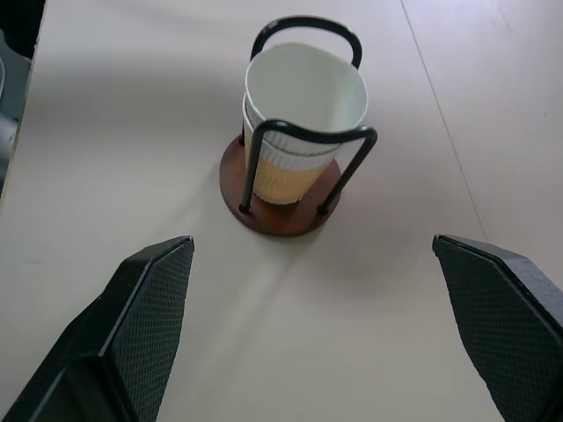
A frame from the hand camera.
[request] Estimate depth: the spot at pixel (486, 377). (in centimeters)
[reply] That's 8 centimeters.
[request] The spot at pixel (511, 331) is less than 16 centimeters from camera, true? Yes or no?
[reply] yes
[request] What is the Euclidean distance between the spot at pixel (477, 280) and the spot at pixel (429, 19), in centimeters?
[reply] 46 centimeters or so.
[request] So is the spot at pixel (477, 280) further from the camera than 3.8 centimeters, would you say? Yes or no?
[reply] yes
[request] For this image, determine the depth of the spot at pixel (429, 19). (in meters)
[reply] That's 0.44 meters.
